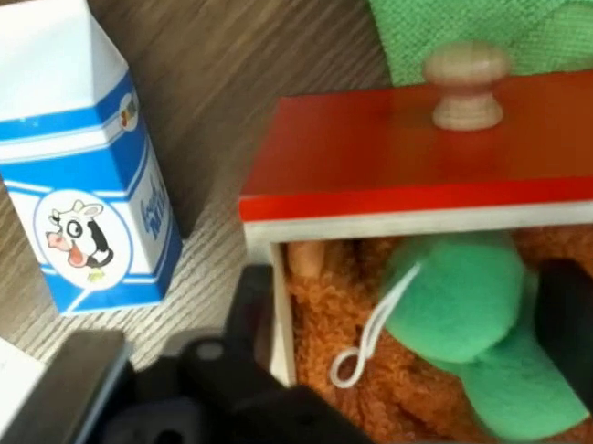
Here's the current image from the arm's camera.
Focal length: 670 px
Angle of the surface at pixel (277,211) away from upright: 69°
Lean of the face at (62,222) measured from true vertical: 90°
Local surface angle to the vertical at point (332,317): 77°
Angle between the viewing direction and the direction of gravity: 31°
